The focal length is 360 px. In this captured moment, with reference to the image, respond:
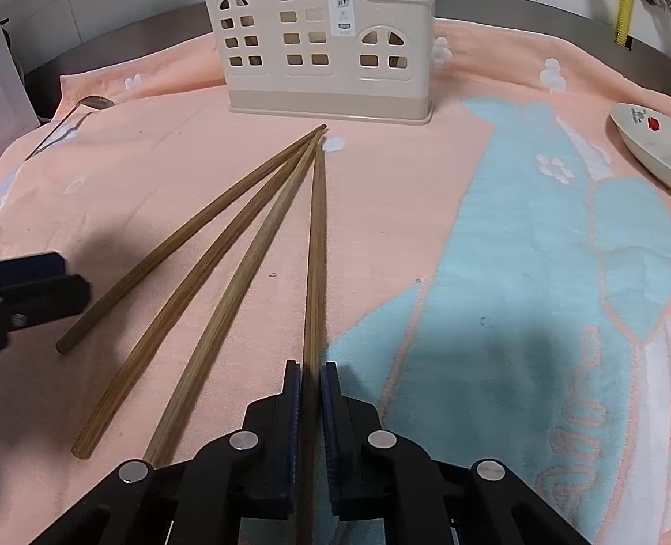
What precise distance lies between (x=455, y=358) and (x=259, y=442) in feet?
0.287

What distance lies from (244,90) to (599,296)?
318 millimetres

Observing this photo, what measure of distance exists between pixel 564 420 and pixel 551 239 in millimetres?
104

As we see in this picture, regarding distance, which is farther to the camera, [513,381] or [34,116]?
[34,116]

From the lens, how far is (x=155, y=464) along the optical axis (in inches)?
4.08

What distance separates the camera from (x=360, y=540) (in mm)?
90

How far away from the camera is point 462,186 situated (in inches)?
8.21

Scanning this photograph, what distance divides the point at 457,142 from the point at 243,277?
7.56 inches

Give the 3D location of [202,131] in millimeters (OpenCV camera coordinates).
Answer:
(-117, -128, 286)

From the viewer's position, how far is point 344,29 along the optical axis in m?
0.222

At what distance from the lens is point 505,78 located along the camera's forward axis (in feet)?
1.099

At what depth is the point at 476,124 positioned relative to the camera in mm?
272

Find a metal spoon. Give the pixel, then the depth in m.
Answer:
[94, 101], 0.347 m

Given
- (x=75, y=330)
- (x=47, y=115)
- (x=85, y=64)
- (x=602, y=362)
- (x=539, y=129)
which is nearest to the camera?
(x=602, y=362)

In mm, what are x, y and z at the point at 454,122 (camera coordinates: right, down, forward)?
(104, -128, 273)

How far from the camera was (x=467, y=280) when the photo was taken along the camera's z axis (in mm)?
158

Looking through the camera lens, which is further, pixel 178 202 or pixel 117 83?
pixel 117 83

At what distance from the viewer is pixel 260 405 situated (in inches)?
3.67

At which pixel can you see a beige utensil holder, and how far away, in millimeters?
(330, 42), 232 millimeters
